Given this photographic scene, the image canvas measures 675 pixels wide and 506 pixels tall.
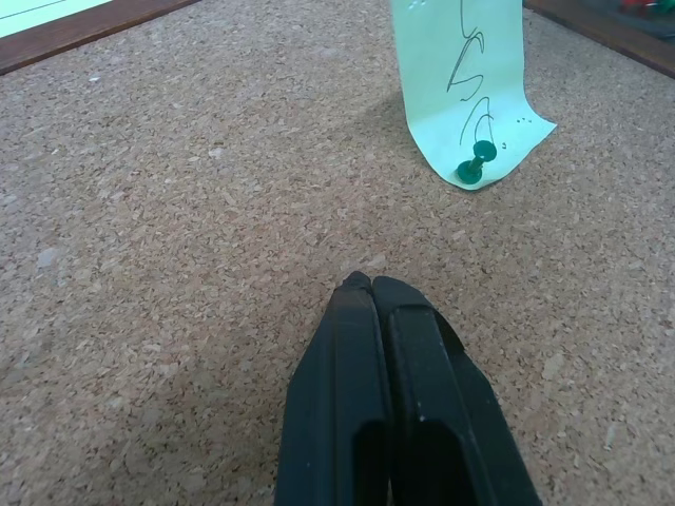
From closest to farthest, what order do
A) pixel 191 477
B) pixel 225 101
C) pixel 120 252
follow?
1. pixel 191 477
2. pixel 120 252
3. pixel 225 101

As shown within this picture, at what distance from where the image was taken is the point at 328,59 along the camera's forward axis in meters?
0.156

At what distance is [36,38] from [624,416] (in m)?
0.219

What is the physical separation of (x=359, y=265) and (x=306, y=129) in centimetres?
5.4

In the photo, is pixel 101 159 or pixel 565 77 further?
pixel 565 77

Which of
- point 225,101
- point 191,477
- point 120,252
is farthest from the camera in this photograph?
point 225,101

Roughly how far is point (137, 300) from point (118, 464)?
1.43 inches

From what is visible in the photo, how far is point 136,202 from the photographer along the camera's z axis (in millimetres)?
116

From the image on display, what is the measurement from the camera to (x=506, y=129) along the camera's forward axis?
139 mm

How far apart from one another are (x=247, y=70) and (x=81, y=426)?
124 mm

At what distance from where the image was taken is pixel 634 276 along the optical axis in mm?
112

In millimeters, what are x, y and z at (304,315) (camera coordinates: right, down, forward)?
(-8, 14, 101)

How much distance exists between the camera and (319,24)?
169 mm

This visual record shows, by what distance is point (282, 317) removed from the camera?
10.0 cm

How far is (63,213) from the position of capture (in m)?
0.113

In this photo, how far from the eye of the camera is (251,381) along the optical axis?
92 mm

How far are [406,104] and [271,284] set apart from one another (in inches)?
2.84

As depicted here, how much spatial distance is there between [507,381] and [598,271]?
44 mm

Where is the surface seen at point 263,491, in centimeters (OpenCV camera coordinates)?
(-1.4, 4.6, 8.1)

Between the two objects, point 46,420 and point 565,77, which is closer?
point 46,420

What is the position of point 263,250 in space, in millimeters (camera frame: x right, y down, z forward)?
(-19, -2, 110)

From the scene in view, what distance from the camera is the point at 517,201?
0.407 feet
